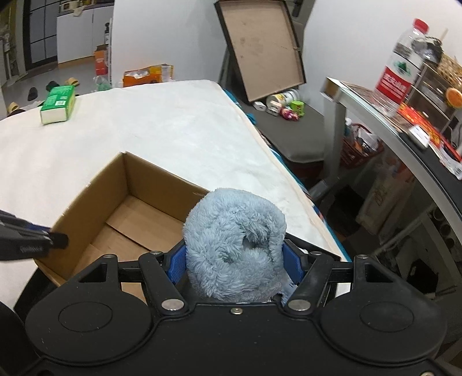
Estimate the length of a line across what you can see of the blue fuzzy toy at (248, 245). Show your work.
Physical span ≈ 5.6 cm
Opposite edges: (187, 245), (282, 245)
Span in pixels = 282 - 187 = 95 px
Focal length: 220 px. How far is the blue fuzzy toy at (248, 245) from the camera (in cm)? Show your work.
Distance = focal length · physical span / span in pixels = 220 · 5.6 / 95 = 13.0 cm
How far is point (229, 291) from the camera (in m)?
0.11
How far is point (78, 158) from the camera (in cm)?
37.0
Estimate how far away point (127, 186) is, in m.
0.32
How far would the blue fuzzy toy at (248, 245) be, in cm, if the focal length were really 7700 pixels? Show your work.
Distance = focal length · physical span / span in pixels = 7700 · 5.6 / 95 = 453.9 cm
